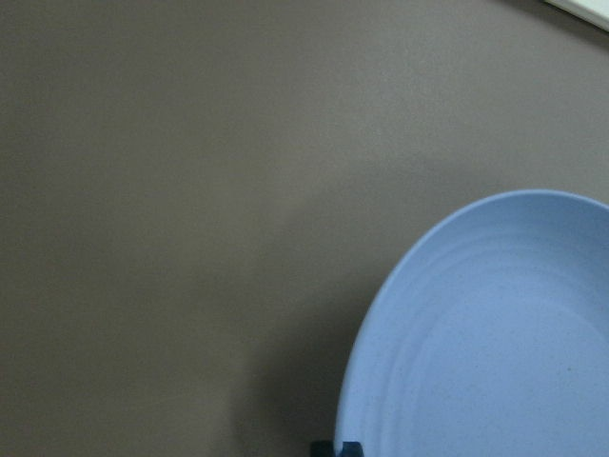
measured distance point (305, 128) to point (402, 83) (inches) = 2.7
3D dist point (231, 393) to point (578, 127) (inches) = 10.7
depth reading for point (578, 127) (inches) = 11.5
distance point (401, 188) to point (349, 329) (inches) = 3.3
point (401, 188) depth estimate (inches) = 9.7
